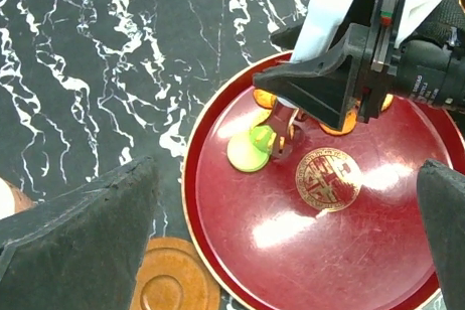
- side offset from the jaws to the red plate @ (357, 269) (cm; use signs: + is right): 6.7
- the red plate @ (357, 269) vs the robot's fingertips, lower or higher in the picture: lower
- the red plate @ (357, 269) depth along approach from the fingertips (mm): 74
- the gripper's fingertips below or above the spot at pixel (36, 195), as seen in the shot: above
